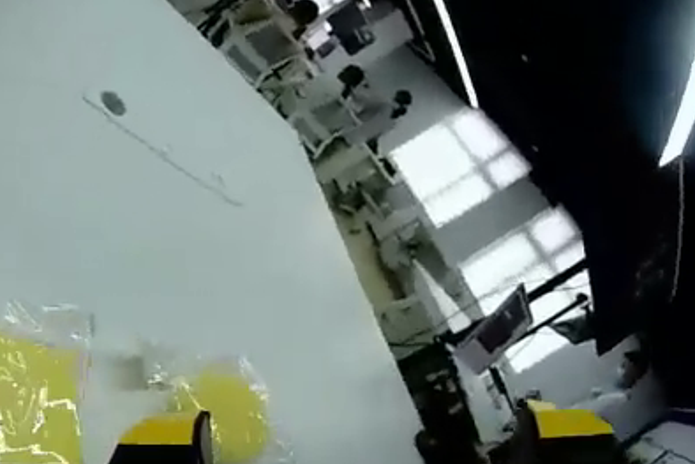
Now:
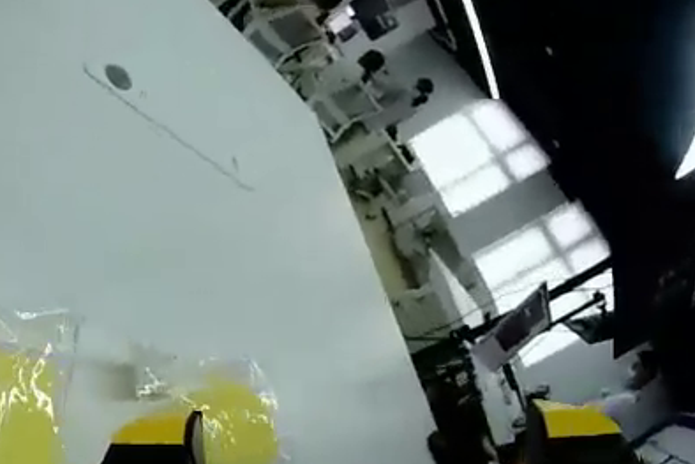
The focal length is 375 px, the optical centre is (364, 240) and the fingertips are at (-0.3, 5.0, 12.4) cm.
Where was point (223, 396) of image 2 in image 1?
[219, 386]
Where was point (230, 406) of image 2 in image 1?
[226, 396]
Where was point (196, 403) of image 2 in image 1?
[198, 396]
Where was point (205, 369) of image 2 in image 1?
[202, 362]
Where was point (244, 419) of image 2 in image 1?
[241, 411]
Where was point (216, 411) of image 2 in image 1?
[214, 397]
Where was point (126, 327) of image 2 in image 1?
[134, 323]
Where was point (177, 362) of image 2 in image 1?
[179, 356]
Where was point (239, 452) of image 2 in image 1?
[236, 433]
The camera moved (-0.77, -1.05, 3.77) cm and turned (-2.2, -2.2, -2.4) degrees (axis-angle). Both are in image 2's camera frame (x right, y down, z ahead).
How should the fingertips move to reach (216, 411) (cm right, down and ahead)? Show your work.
Match in image 1: (214, 397)
Lens distortion: too large to triangulate
Depth by eye ~ 21.5 cm
Right of the camera ~ -9.8 cm
Down from the camera ~ 11.3 cm
From the fingertips = (right, down, depth) - fingertips = (-9.8, 11.3, 21.5) - (-0.3, 5.0, 12.4) = (-9.5, 6.3, 9.1) cm
Is that point where the fingertips would close? no
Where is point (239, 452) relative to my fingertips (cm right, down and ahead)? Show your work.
Match in image 1: (236, 433)
Lens distortion: too large to triangulate
Depth by eye ~ 21.0 cm
Right of the camera ~ -8.4 cm
Down from the camera ~ 14.1 cm
From the fingertips = (right, down, depth) - fingertips = (-8.4, 14.1, 21.0) - (-0.3, 5.0, 12.4) = (-8.1, 9.1, 8.6) cm
Is that point where the fingertips would close? no
